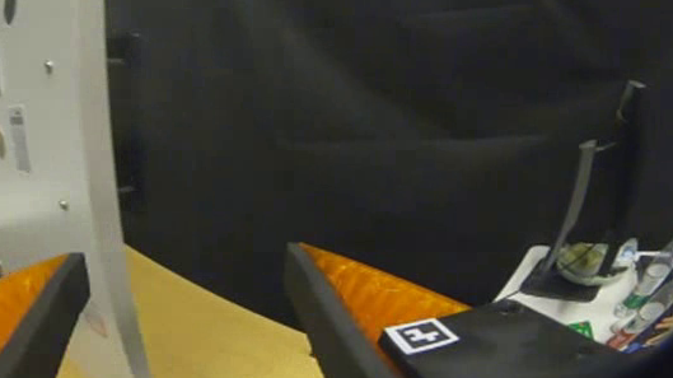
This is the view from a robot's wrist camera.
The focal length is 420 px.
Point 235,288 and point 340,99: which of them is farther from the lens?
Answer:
point 235,288
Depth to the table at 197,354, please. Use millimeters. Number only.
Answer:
644
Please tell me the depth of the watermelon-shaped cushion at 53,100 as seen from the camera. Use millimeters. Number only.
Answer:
not in the image
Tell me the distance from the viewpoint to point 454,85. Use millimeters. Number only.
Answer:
1030
